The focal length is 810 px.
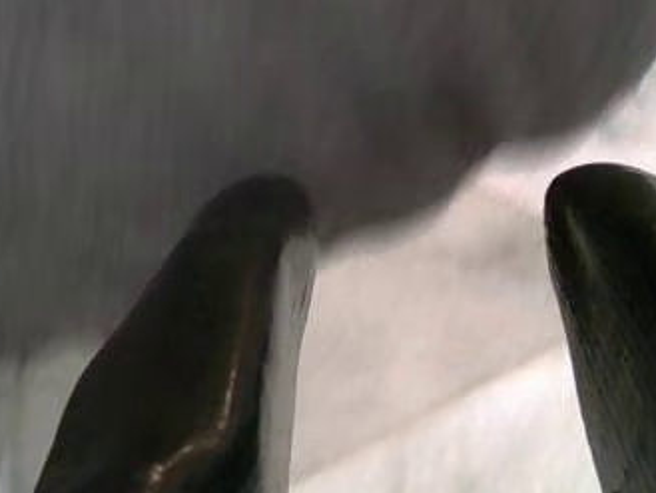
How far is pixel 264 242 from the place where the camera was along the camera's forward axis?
7.7cm

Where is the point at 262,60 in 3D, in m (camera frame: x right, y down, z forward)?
(-0.009, -0.026, 0.110)

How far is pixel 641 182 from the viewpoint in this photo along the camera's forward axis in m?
0.087

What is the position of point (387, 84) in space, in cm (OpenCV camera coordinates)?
(0.9, -2.4, 11.8)

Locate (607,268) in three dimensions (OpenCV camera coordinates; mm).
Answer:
(27, 2, 78)

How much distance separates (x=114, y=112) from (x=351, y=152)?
0.036 meters

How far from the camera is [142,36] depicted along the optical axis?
0.340 feet

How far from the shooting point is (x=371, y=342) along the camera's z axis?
65.0cm

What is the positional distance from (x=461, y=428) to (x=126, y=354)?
24.64 inches

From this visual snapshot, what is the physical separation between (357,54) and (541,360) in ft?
1.943

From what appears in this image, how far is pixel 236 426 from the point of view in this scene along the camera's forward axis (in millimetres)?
59

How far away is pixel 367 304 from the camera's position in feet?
2.127

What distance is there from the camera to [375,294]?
64.9cm

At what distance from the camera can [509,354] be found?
2.177 feet

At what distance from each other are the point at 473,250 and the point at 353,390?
0.150 meters

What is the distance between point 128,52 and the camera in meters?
0.104

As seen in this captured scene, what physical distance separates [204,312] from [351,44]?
0.195 feet

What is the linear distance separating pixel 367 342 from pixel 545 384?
15.4 centimetres
